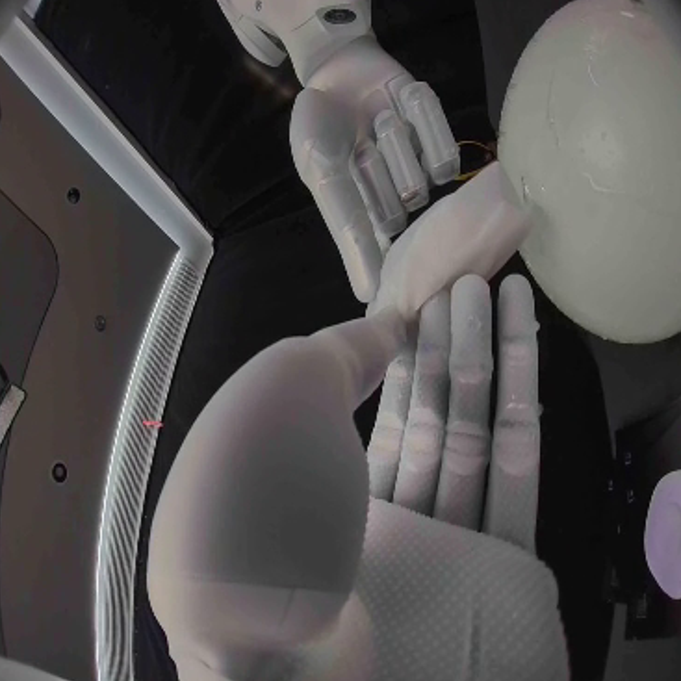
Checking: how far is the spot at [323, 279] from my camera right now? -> 97.4 centimetres.
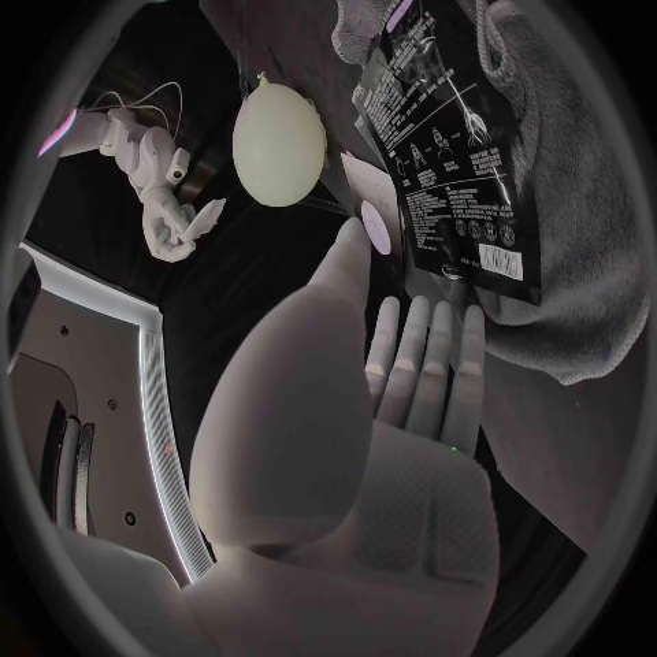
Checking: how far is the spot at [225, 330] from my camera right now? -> 99.5 centimetres.
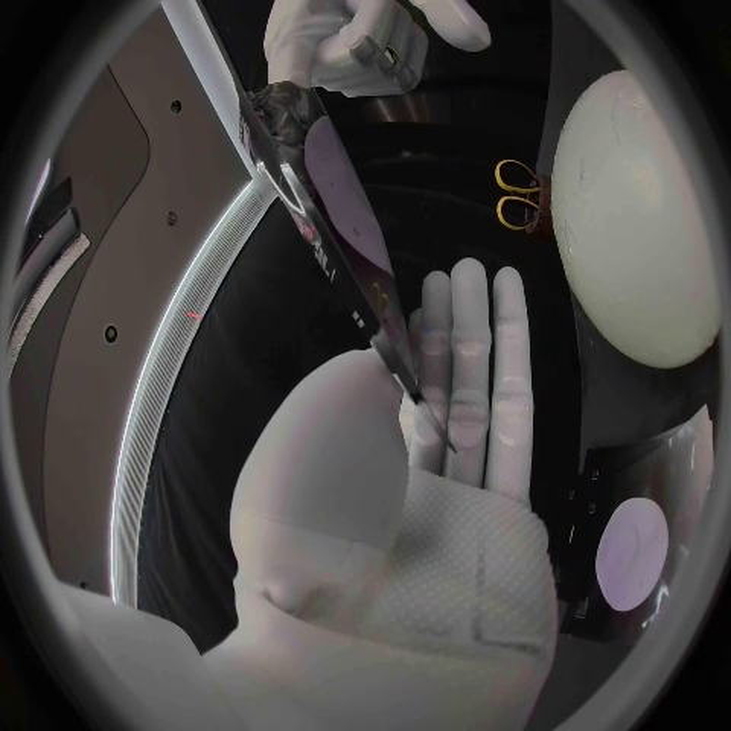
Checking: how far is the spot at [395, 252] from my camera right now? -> 79.9 centimetres.
